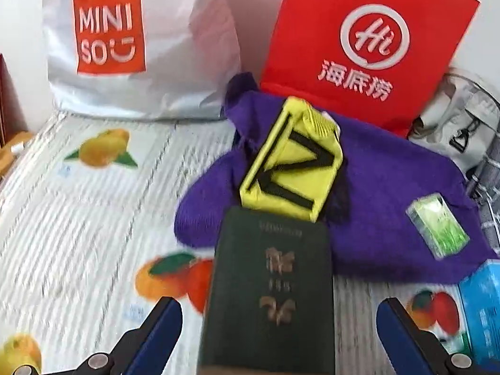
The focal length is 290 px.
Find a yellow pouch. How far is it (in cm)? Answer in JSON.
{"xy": [290, 177], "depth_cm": 25.5}
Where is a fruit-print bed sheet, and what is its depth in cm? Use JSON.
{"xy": [74, 252], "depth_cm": 20.1}
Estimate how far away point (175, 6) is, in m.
0.18
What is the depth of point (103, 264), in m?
0.20
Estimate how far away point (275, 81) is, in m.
0.34
